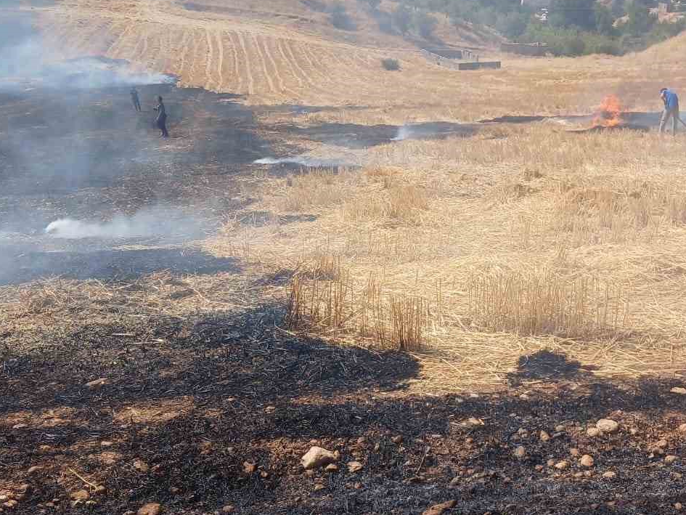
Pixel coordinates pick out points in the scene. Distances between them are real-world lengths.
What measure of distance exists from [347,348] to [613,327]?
7.56 ft

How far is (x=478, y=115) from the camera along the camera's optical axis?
79.5 ft

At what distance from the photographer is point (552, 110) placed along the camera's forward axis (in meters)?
25.6

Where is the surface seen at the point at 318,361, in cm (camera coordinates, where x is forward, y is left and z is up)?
(613, 19, -83)

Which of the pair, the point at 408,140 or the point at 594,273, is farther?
the point at 408,140

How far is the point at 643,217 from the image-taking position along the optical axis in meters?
10.1

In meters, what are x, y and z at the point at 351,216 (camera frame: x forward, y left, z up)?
(11.41, -0.15, 0.61)

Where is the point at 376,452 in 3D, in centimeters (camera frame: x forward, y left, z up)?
(463, -21, -120)

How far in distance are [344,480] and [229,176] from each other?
1110cm

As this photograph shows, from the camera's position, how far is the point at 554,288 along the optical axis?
22.1ft

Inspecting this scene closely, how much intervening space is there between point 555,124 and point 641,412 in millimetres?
18292

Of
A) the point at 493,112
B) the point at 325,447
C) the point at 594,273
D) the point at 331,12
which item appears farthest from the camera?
the point at 331,12

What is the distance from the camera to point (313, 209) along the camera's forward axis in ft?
39.9

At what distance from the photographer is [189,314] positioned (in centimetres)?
744

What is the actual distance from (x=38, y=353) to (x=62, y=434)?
1661mm

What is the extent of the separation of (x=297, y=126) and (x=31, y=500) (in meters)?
18.8

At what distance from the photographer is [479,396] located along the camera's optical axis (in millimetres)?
5301

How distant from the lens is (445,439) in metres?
4.71

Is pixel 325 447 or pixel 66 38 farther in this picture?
pixel 66 38

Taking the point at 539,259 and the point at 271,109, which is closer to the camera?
the point at 539,259

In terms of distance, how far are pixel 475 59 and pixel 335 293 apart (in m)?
45.2

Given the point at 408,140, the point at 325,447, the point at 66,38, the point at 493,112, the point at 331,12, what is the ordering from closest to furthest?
the point at 325,447, the point at 408,140, the point at 493,112, the point at 66,38, the point at 331,12

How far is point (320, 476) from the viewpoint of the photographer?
4440 millimetres
